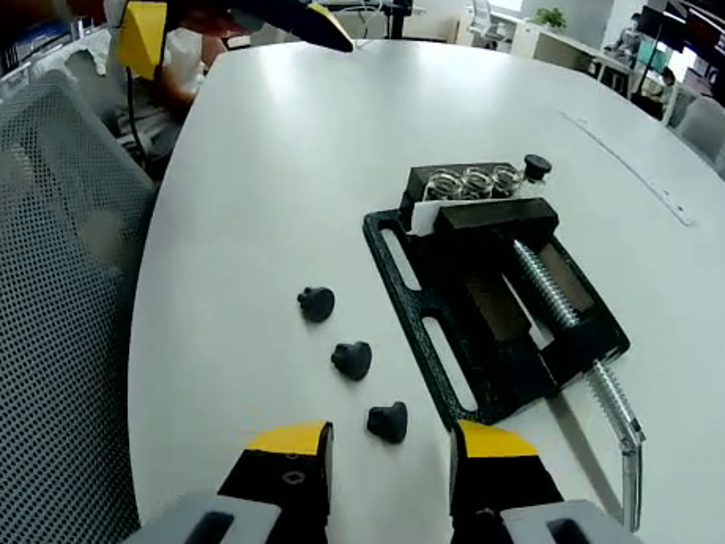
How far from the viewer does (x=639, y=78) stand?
243.1cm

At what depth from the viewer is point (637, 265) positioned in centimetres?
21.8

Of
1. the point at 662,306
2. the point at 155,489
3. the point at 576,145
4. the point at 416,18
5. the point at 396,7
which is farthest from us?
the point at 416,18

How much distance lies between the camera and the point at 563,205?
0.860 ft

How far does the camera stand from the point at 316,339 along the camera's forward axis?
6.67 inches

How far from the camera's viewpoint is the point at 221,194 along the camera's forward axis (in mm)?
244

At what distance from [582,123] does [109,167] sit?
63.8 centimetres

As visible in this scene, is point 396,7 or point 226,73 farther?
point 396,7

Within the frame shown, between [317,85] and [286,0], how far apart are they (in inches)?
10.13

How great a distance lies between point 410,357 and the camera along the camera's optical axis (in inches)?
6.49

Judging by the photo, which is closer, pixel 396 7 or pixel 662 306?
pixel 662 306

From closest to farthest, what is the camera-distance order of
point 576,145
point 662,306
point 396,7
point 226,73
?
point 662,306
point 576,145
point 226,73
point 396,7

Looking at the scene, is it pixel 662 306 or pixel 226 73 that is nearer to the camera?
pixel 662 306

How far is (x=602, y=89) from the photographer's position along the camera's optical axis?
71.6cm

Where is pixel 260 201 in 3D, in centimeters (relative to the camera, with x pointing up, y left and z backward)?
(5.3, 7.7, -23.9)

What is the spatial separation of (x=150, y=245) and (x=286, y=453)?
0.19 metres

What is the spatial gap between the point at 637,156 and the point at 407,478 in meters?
0.57

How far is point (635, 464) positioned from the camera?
0.313 ft

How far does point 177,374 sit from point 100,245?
4.96 inches

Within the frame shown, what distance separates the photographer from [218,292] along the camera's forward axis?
0.606 feet

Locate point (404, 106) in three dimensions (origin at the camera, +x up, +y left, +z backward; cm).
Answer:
(20.5, -5.0, -37.5)

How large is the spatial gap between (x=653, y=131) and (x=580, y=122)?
367 mm

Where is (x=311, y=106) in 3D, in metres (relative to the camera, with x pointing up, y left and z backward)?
(0.197, 0.063, -0.362)
